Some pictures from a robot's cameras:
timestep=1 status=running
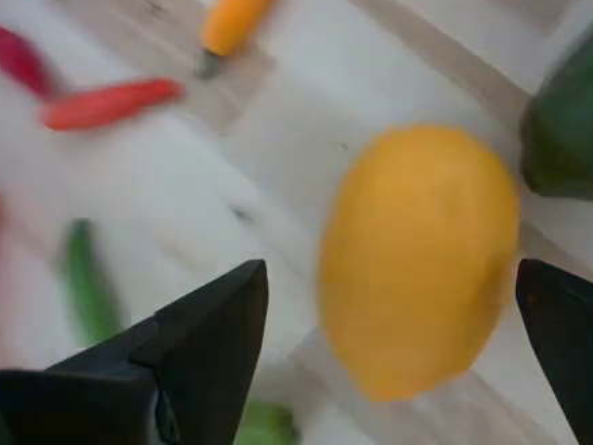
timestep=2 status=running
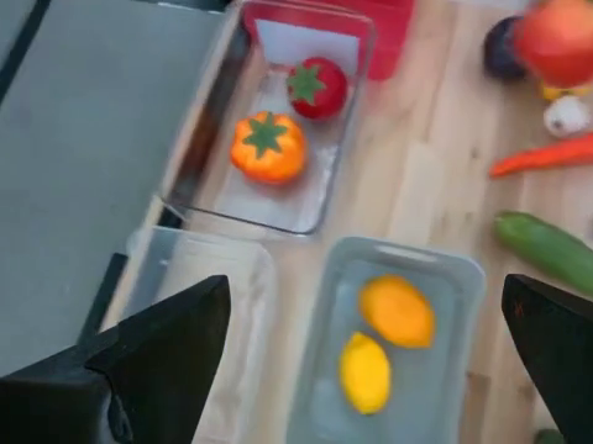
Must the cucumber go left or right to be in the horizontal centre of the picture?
Left
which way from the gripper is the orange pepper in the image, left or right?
Left
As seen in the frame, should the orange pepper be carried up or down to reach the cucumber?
Down
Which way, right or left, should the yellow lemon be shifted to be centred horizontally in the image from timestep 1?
Left
